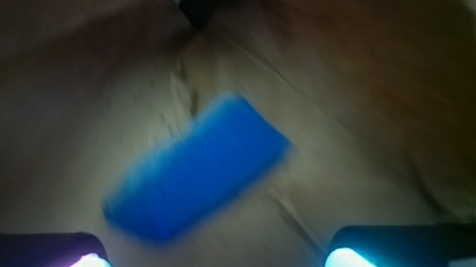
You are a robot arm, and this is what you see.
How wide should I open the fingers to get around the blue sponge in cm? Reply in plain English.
The real width of the blue sponge is roughly 3.0 centimeters.

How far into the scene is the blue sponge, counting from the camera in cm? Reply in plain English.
In camera coordinates, the blue sponge has a depth of 10.8 centimeters.

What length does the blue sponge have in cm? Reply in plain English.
The longest measurement of the blue sponge is around 6.6 centimeters.

